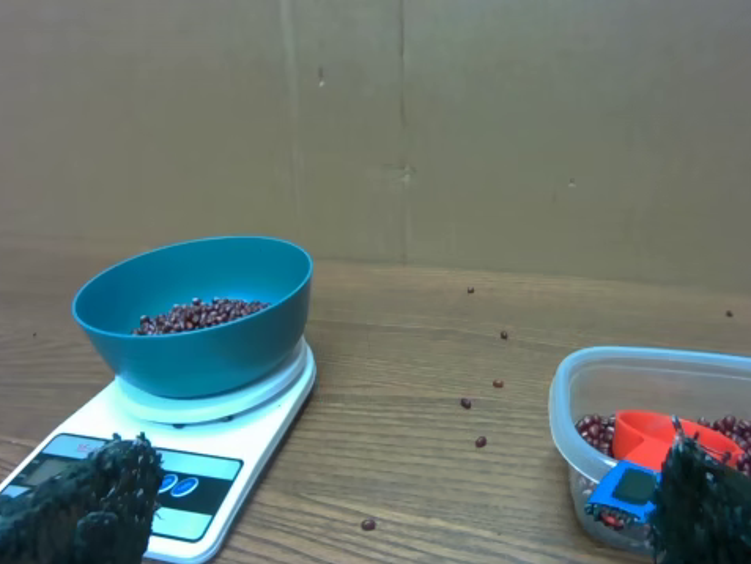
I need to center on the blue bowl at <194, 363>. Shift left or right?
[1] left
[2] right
1
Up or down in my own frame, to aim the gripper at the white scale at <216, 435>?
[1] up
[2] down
2
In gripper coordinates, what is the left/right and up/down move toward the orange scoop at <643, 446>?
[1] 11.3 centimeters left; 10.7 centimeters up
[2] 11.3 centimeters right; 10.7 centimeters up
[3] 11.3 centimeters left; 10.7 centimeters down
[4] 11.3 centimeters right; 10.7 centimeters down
4
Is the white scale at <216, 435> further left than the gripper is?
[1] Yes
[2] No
1
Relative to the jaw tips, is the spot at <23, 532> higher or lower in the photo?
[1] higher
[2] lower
2
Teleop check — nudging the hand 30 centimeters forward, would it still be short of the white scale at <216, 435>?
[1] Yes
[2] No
2
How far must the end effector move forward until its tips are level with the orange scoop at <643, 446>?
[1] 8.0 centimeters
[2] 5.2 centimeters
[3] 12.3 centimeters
3
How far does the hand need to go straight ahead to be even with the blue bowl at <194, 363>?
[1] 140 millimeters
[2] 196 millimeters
2
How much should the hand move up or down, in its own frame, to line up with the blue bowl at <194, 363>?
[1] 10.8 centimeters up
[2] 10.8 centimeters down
2
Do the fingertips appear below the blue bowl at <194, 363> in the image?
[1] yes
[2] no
1
